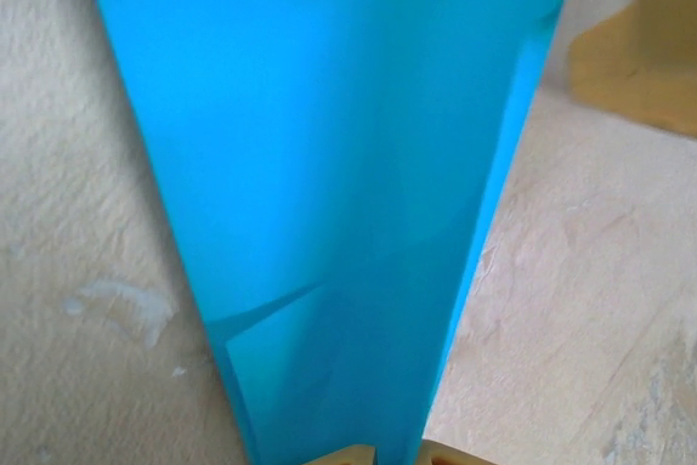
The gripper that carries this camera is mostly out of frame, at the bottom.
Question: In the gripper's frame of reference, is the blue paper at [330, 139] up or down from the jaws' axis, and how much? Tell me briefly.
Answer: Around 5.7 centimeters up, I think.

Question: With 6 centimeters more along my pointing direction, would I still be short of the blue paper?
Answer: no

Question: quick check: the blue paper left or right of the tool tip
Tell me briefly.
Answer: left

